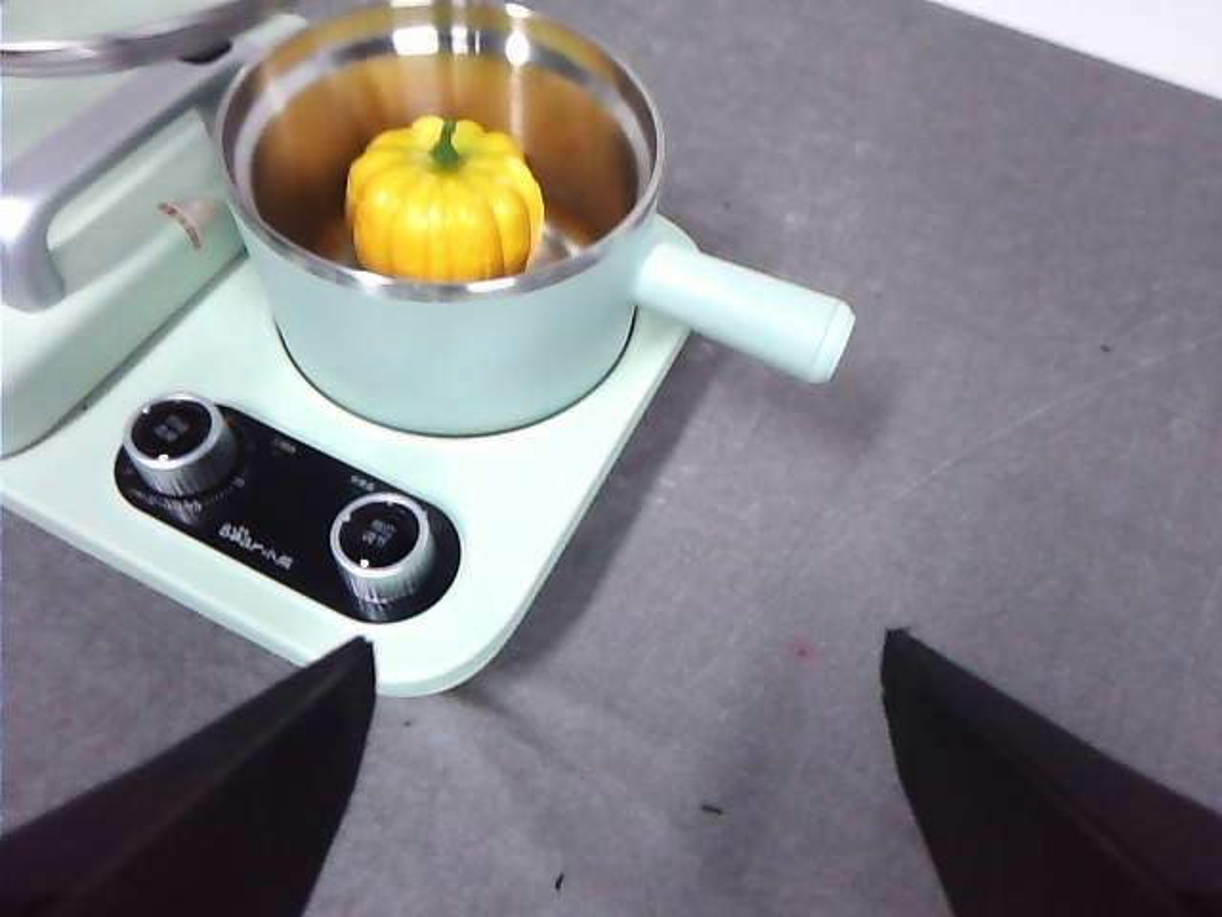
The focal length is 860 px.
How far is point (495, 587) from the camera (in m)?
0.309
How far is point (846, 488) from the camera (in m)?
0.414
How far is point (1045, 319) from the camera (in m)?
0.485
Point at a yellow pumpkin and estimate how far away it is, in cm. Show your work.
Pixel: (443, 205)
Edges: (346, 199), (541, 199)
Span in the image = 541 − 346 = 195 px
Actual span ≈ 7.8 cm
Distance from the camera = focal length × actual span ÷ span in the image = 860 × 7.8 ÷ 195 = 34.4 cm
